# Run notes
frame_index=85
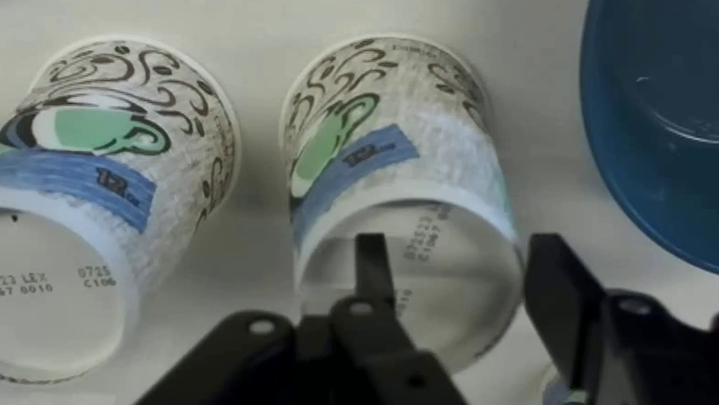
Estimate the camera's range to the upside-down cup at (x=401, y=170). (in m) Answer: 0.177
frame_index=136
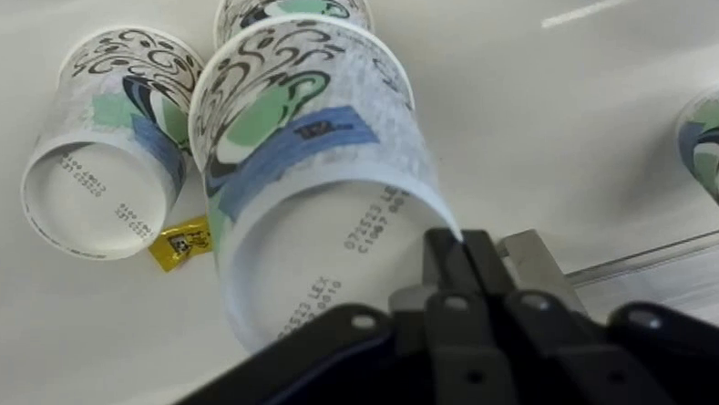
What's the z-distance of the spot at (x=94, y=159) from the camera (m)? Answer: 0.278
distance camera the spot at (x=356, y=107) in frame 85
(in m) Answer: 0.213
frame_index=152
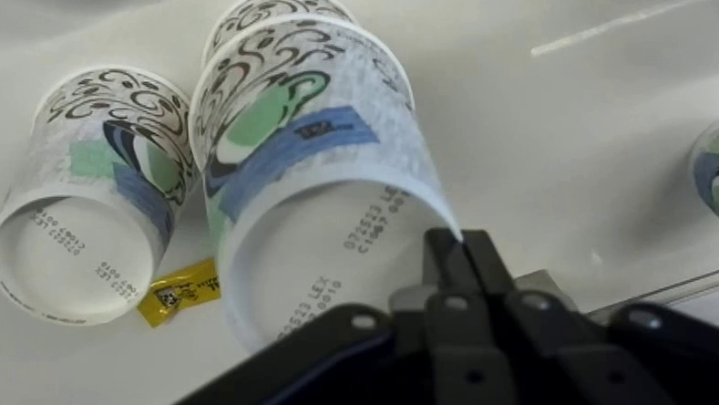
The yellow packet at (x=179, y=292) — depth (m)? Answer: 0.390
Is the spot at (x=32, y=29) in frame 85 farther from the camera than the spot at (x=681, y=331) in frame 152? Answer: Yes
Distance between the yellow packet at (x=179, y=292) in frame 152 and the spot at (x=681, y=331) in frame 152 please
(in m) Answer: 0.317
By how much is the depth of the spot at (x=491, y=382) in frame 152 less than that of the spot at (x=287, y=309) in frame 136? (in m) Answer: 0.081
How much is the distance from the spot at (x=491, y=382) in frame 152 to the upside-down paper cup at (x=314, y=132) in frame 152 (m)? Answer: 0.102
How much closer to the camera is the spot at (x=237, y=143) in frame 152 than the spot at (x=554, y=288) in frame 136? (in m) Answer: 0.211
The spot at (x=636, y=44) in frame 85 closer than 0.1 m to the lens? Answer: No
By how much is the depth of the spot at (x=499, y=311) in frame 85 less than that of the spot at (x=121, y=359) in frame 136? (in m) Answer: 0.291
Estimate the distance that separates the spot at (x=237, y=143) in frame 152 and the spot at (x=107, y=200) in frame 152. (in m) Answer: 0.073
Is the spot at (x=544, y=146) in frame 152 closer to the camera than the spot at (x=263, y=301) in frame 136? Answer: No
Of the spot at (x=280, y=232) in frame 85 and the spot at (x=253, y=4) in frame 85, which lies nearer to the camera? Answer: spot at (x=253, y=4) in frame 85
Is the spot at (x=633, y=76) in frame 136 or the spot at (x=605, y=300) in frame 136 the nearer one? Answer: spot at (x=633, y=76) in frame 136
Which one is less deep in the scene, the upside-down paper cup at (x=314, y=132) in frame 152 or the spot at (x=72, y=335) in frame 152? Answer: upside-down paper cup at (x=314, y=132) in frame 152
